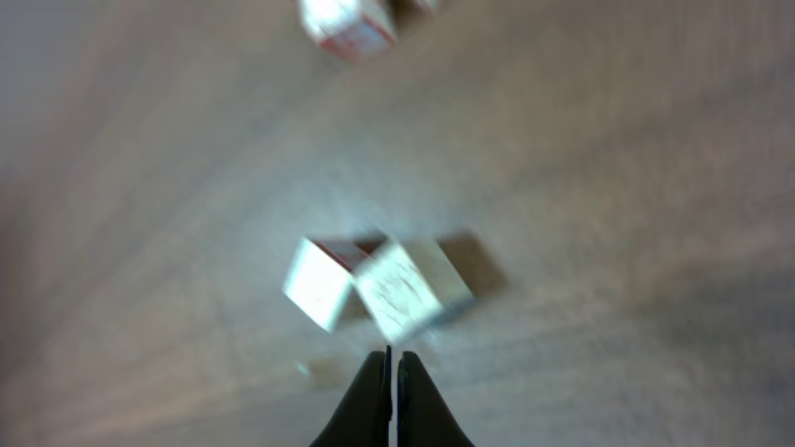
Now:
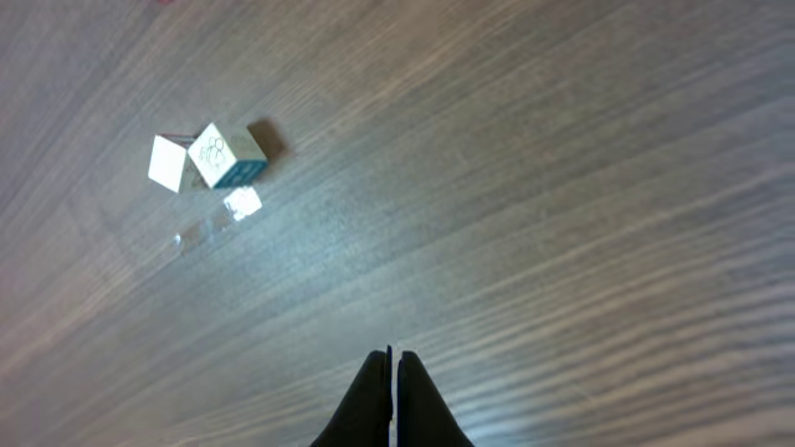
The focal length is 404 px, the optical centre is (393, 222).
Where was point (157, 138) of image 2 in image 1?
[306, 243]
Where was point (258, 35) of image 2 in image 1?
[484, 117]
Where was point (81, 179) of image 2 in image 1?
[201, 255]
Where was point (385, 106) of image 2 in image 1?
[730, 272]
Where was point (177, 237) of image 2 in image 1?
[302, 368]
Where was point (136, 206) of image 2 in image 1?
[258, 307]
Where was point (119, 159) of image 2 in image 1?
[250, 244]
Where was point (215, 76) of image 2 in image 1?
[401, 164]
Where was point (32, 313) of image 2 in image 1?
[123, 388]
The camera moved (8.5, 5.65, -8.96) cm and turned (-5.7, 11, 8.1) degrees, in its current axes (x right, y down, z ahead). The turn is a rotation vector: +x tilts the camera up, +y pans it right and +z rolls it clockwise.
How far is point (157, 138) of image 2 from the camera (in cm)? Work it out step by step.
Match in image 1: (306, 243)
Lens distortion: small
With the camera's turn undone = (306, 243) rotated by (5.7, -11, -8.1) degrees = (222, 221)
Shift in y = 221 - 138 = 83 px
Pixels from centre = 221 - 222 = -1 px
Depth = (focal length * move down - pixels from centre * move ahead) / shift = (404 * 5.65 - (-1) * (-8.96)) / 83 = (2282.6 - 8.96) / 83 = 2273.64 / 83 = 27.4 cm
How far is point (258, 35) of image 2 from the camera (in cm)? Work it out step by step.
Match in image 1: (484, 117)
Lens distortion: small
With the camera's turn undone = (484, 117) rotated by (5.7, -11, -8.1) degrees = (388, 69)
Shift in x = 388 - 258 = 130 px
Pixels from centre = 388 - 393 = -5 px
Depth = (focal length * move right - pixels from centre * move ahead) / shift = (404 * 8.5 - (-5) * (-8.96)) / 130 = (3434 - 44.8) / 130 = 3389.2 / 130 = 26.1 cm
